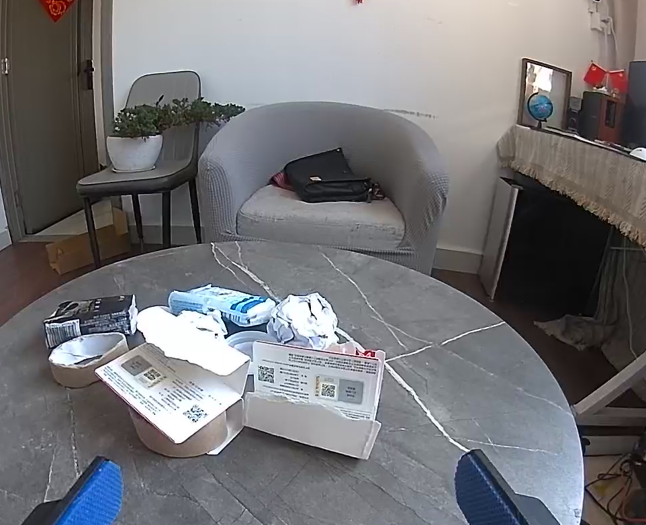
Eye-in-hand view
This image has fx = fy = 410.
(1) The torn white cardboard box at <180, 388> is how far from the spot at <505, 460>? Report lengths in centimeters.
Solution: ~19.7 cm
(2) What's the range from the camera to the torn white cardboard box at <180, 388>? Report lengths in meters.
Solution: ~0.209 m
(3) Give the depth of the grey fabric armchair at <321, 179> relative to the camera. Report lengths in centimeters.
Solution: ~134.6 cm
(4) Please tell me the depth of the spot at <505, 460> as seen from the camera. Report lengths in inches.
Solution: ~8.2 in
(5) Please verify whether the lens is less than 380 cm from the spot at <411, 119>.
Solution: yep
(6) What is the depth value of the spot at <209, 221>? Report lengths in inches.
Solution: ~46.2 in
